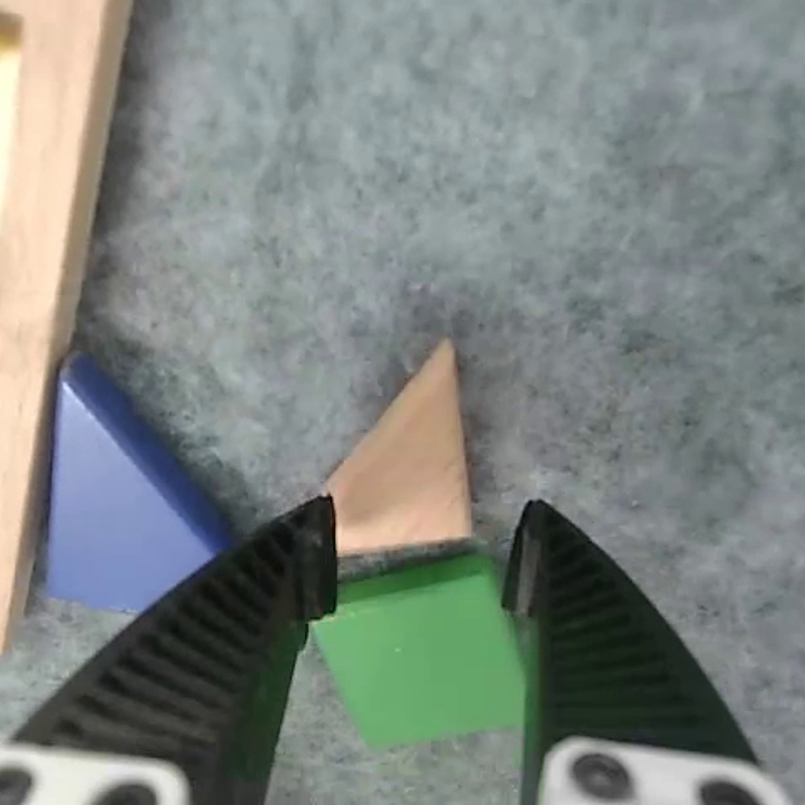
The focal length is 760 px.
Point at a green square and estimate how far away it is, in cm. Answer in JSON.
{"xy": [420, 661], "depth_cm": 14.0}
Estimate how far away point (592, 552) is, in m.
0.108
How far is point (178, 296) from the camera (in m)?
0.120
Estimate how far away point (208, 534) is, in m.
0.131
